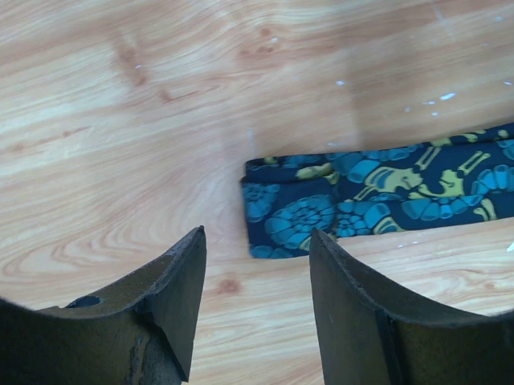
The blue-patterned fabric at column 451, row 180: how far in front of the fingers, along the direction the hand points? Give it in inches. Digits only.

2.6

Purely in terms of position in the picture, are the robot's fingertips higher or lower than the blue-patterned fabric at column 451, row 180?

lower

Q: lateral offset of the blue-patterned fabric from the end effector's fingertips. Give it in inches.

right: 4.8

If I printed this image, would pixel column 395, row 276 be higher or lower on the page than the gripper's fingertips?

lower

